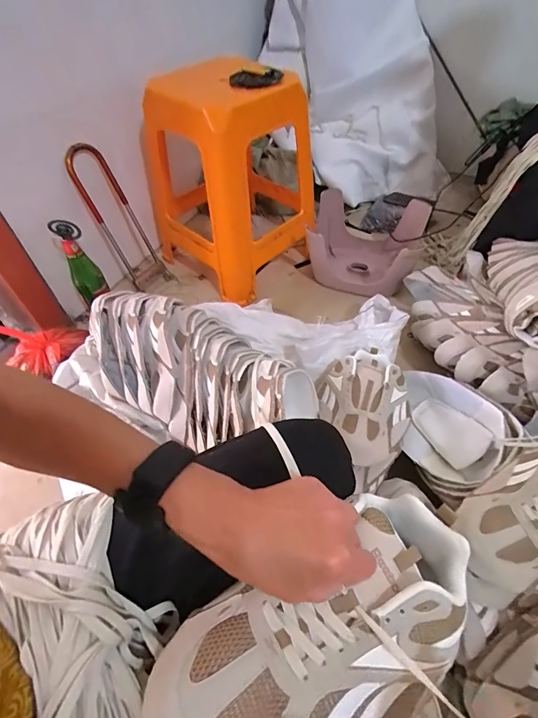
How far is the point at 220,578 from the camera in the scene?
33.0cm

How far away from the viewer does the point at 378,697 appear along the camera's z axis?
267 mm

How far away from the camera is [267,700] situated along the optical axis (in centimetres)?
24.7

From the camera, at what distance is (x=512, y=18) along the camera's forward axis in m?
1.208

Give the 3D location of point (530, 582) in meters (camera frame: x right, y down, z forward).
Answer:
(0.321, 0.274, 0.455)

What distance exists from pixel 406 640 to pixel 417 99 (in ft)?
4.744

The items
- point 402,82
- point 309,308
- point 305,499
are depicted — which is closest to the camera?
point 305,499

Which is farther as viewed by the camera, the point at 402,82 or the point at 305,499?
the point at 402,82

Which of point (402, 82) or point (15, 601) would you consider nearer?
point (15, 601)

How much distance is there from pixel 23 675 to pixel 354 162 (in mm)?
1368

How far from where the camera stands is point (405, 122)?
4.082ft

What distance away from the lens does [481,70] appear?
1.320 metres

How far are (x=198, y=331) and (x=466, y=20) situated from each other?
4.639 feet

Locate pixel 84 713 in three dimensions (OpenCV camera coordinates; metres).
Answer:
(-0.122, 0.234, 0.245)

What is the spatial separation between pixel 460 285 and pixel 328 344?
36.6 centimetres

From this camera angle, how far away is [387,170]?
1.262m

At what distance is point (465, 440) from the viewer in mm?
660

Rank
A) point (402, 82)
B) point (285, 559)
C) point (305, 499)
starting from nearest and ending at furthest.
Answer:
point (285, 559)
point (305, 499)
point (402, 82)

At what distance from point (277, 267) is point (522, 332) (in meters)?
0.647

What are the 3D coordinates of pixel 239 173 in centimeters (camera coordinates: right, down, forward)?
(-6.6, -40.8, 81.8)

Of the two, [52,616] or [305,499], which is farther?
[52,616]

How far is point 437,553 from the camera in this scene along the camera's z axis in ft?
1.068

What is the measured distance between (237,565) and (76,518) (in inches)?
7.02
